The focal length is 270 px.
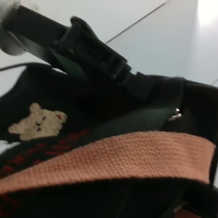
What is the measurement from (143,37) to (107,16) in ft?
0.411

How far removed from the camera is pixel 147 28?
0.818 m

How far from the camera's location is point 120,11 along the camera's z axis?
83.0cm

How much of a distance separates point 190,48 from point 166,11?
0.492ft

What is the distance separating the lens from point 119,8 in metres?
0.824

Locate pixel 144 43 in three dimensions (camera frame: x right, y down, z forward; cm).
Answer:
(10.1, -18.7, 79.5)

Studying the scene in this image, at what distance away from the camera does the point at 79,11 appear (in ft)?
2.564

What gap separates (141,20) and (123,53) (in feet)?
0.422

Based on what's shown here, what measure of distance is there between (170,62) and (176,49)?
45 millimetres

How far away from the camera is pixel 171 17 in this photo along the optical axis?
2.681 ft

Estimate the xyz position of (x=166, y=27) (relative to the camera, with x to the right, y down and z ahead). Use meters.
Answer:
(0.165, -0.236, 0.807)

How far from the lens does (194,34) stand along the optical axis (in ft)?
2.555

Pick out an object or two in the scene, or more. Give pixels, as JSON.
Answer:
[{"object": "bag", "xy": [90, 123]}, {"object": "strap", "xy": [127, 157]}]

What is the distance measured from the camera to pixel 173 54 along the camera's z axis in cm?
76.1

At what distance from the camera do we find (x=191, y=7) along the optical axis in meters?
0.817
